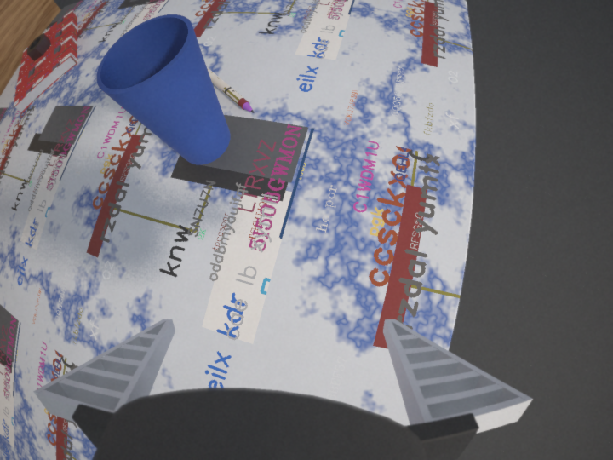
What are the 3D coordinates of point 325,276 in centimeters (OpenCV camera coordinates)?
(1.3, 3.2, 21.3)

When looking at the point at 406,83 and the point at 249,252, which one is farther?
the point at 406,83

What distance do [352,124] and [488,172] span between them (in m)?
1.01

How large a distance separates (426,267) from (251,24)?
299 mm

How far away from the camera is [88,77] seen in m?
0.29

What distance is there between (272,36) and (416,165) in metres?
0.20

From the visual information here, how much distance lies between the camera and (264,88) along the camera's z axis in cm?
25.8

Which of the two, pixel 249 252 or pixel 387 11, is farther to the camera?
pixel 387 11

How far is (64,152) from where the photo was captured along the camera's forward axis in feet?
0.87

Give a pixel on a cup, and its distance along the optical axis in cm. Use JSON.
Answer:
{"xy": [170, 92], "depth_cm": 14.9}

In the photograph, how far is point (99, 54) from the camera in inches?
11.96

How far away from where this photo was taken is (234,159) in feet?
0.79

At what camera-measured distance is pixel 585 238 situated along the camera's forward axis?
36.00 inches

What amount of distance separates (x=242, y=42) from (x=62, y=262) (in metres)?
0.28

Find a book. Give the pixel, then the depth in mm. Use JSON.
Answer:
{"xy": [48, 63], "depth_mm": 295}

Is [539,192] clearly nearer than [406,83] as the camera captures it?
No

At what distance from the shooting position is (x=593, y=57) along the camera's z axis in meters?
1.15

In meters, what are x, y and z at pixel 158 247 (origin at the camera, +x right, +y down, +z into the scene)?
(-0.117, 0.014, 0.228)

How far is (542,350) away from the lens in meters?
0.83

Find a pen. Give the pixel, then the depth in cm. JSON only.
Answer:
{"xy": [230, 92], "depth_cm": 25.0}
